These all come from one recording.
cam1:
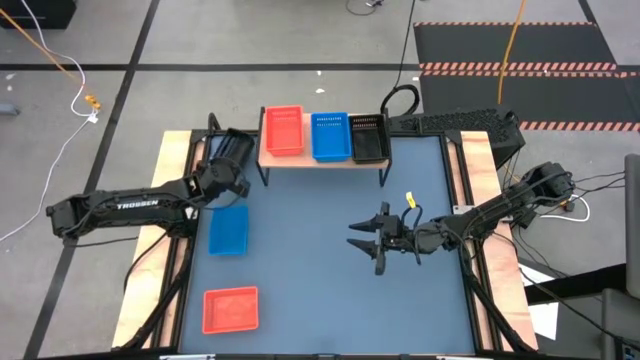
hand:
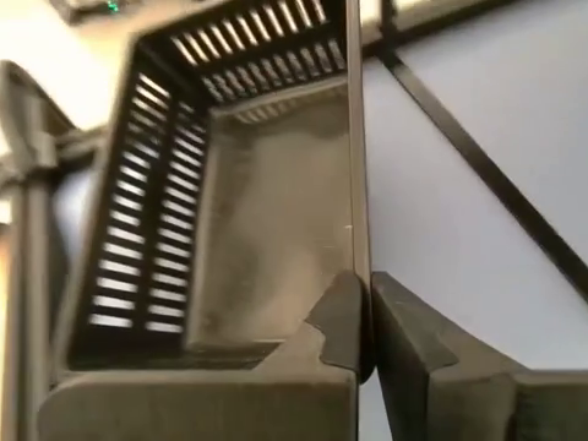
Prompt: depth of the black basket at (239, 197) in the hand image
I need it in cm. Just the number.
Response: 20.1

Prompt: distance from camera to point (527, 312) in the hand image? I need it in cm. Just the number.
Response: 16.2

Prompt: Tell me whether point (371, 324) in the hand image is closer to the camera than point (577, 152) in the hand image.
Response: Yes.

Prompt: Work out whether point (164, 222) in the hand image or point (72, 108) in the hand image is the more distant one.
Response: point (72, 108) in the hand image

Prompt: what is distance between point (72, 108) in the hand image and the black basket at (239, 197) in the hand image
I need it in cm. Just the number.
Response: 18.2

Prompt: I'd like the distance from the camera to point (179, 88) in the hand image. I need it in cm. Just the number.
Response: 21.1

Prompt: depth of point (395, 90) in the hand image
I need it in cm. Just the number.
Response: 25.1

